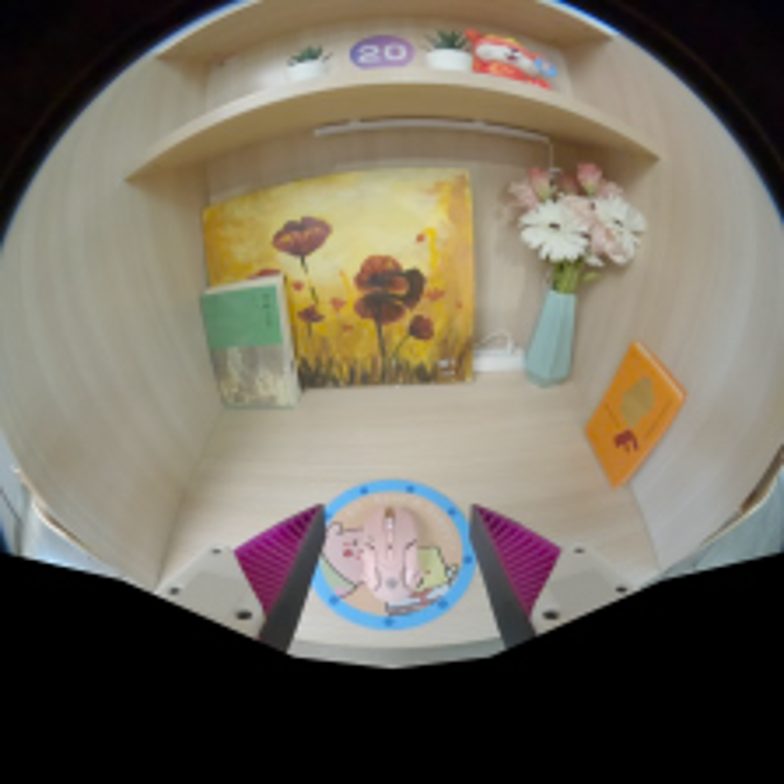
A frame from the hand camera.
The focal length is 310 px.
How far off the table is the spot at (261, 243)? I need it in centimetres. 29.4 cm
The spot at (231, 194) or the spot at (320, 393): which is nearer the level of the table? the spot at (320, 393)
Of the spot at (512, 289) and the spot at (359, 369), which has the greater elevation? the spot at (512, 289)
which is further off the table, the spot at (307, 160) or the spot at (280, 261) the spot at (307, 160)
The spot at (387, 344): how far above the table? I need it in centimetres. 8.9 cm
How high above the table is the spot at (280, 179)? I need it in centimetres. 40.9 cm
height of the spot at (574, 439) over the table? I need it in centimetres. 0.0 cm
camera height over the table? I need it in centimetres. 37.7 cm
